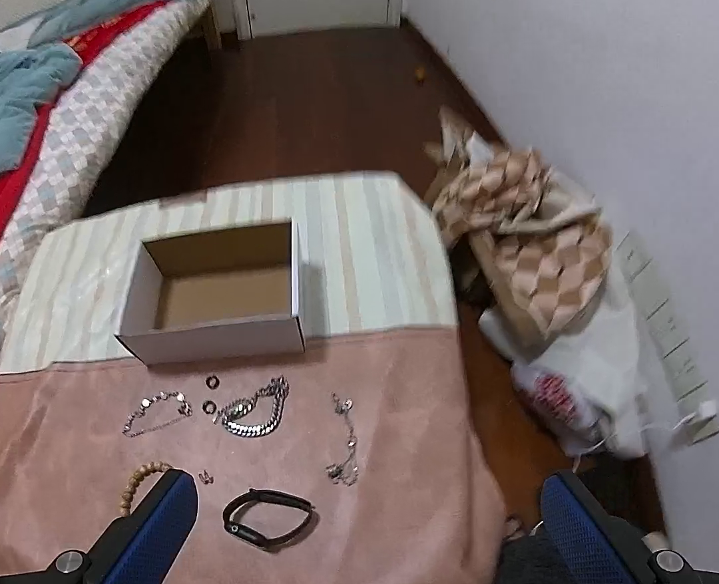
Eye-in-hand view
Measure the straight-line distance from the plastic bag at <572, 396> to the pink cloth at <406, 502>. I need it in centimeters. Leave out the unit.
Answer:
45.6
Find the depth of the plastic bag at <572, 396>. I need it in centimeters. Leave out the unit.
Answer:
63.2
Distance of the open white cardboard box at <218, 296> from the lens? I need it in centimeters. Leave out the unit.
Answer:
43.8
